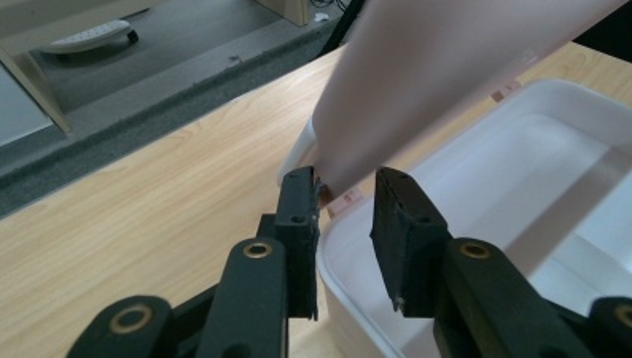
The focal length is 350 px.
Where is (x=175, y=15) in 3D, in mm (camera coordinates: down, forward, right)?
(-898, 1860, -768)

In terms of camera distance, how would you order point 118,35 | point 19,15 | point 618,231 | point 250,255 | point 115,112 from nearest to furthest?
1. point 250,255
2. point 618,231
3. point 19,15
4. point 115,112
5. point 118,35

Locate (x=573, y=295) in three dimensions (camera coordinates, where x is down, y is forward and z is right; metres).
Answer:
(0.090, 0.270, 0.200)

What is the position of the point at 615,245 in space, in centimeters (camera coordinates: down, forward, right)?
(5.6, 29.3, 25.1)

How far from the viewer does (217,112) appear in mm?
434

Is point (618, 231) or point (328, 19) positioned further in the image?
point (328, 19)

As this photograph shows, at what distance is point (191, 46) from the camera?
5.397 ft

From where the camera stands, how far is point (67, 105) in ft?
4.648

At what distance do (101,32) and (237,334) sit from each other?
1.951m

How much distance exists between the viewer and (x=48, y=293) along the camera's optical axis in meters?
0.294

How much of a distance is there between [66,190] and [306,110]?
282 millimetres

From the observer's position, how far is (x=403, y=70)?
84mm

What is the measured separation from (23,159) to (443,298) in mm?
1586

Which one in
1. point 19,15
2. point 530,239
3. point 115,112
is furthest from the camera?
point 115,112

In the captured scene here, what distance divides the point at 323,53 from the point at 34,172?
1201 millimetres

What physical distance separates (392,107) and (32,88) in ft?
4.850

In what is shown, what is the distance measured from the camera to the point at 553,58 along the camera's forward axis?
470 millimetres

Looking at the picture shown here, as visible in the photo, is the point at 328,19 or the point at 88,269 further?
the point at 328,19

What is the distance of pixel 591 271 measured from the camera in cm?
28.3

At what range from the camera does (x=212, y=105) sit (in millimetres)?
1369

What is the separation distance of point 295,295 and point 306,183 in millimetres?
34

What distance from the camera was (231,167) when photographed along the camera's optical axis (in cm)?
37.5
